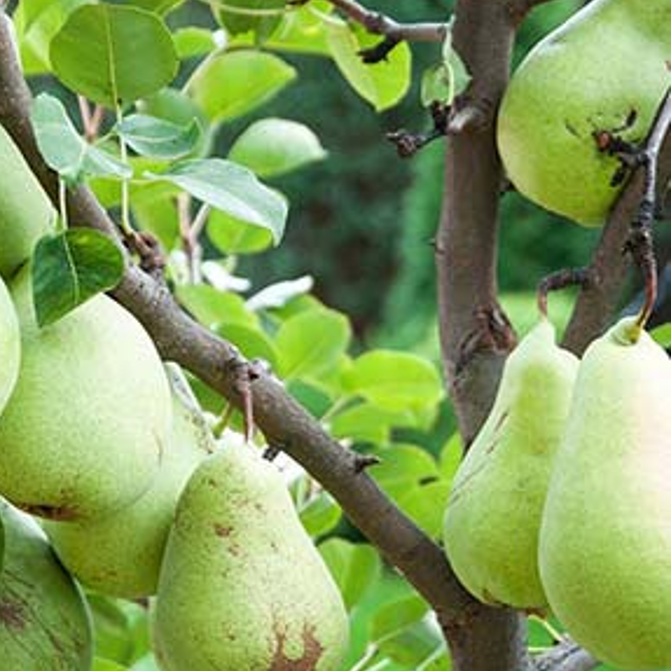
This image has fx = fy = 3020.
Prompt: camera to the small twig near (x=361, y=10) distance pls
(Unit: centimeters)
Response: 121.7 centimeters.

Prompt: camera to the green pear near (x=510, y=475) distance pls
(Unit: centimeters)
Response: 105.4 centimeters.

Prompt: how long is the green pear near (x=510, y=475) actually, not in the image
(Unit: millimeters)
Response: Around 100 millimeters, longest side.

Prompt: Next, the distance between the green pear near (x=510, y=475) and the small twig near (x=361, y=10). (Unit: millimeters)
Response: ~245 millimeters

